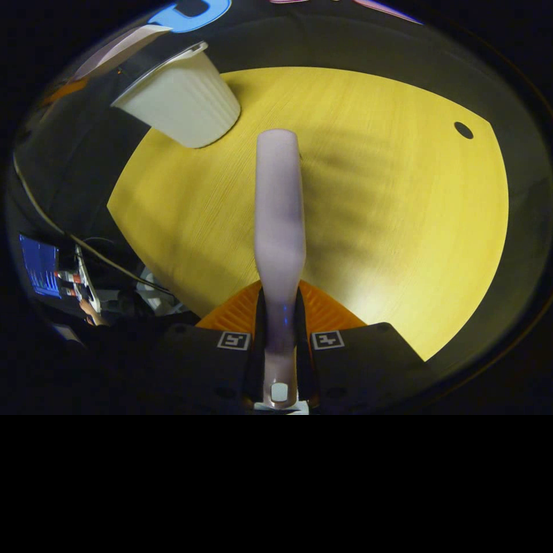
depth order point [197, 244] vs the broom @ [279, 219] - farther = point [197, 244]
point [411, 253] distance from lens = 14.1 centimetres
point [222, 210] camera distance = 21.9 centimetres
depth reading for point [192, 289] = 20.4 centimetres
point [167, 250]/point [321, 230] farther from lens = point [167, 250]
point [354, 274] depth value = 15.6 centimetres
